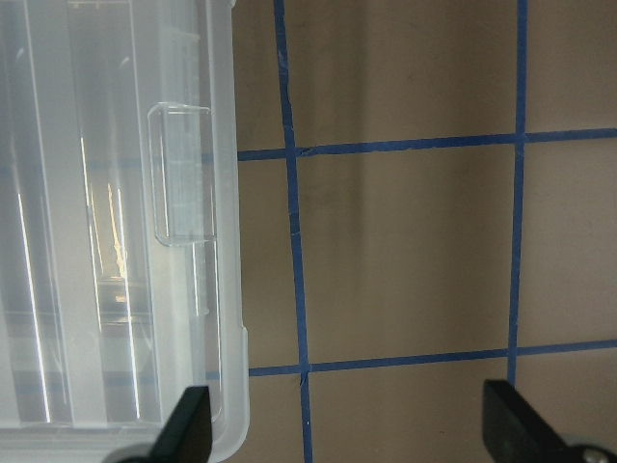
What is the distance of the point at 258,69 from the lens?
17.12 inches

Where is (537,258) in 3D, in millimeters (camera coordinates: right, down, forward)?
(245, 32, 488)

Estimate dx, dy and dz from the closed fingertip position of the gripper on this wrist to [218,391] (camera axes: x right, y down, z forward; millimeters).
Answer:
(-84, 63, 178)

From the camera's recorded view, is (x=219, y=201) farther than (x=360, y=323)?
No

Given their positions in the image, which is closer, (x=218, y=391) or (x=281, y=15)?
(x=218, y=391)

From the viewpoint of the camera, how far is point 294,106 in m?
0.444

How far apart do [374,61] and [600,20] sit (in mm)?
230

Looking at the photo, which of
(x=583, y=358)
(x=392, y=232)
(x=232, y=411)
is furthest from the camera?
(x=583, y=358)

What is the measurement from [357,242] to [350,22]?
0.219 meters

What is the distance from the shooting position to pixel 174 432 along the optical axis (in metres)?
0.116

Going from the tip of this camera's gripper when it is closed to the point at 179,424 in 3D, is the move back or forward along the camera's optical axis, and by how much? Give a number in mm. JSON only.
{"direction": "back", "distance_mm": 40}

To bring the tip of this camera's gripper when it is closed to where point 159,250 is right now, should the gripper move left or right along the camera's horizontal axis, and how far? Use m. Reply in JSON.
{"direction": "left", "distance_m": 0.120}

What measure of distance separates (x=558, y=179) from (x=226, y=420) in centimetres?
40.4

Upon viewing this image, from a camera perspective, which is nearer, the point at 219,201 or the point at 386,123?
the point at 219,201

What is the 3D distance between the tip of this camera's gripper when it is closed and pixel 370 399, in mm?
382

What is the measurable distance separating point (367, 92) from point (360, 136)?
4.4cm

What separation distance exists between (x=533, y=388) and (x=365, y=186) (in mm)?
312

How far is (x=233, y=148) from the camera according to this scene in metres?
0.295

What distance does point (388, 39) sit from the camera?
17.16 inches

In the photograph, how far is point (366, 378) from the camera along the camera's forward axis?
0.507m

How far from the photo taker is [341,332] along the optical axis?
49.4 cm

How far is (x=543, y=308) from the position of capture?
500 mm

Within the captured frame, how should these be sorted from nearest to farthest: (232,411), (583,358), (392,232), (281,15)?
(232,411) < (281,15) < (392,232) < (583,358)

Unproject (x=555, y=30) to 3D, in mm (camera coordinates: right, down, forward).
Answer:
(241, -197, 442)

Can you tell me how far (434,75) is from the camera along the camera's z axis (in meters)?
0.445

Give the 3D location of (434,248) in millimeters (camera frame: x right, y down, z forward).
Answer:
(129, 21, 480)

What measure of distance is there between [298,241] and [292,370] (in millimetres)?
149
